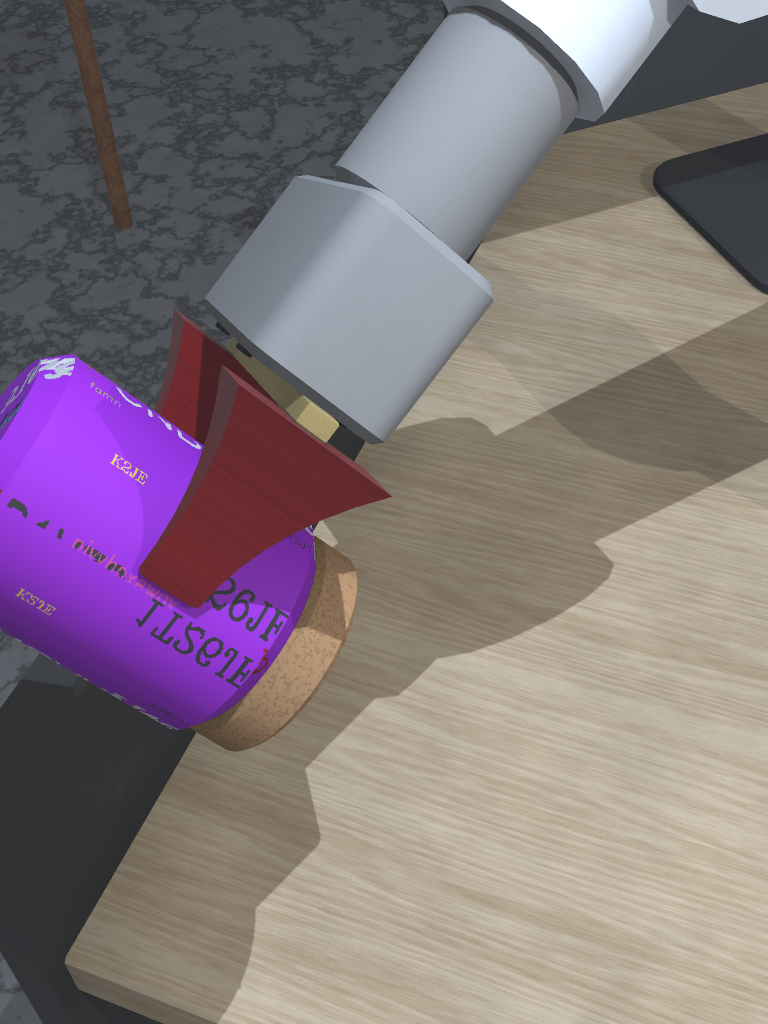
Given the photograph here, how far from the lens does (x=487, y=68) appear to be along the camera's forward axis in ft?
1.02

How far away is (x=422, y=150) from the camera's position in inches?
12.33

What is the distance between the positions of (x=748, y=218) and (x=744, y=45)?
13.0cm

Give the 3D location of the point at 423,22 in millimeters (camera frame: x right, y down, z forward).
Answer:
(75, -935, 2429)

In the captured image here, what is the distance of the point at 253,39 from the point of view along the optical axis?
2410 mm

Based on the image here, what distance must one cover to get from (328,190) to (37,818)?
0.28 meters

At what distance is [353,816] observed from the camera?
1.856ft

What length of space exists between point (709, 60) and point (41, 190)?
5.054 ft

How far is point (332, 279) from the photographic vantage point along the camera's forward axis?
0.952 feet

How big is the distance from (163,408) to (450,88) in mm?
122

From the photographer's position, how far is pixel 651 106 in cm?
76.1

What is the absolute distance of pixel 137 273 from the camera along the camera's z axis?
1903mm

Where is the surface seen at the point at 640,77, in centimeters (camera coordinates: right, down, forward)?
(15.0, -25.4, 74.4)

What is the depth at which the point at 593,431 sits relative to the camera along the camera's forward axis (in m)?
0.73

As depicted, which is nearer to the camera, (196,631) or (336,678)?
(196,631)

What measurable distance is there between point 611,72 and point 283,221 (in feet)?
0.30

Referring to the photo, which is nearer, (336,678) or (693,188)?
(336,678)

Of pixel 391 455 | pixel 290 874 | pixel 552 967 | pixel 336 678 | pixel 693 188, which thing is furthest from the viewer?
pixel 693 188

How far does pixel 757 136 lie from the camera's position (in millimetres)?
926

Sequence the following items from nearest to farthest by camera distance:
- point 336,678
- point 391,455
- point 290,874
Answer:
1. point 290,874
2. point 336,678
3. point 391,455

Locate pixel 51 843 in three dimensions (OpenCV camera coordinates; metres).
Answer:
(-0.128, 0.128, 0.490)

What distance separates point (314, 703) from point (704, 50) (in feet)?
1.47

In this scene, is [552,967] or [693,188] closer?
[552,967]
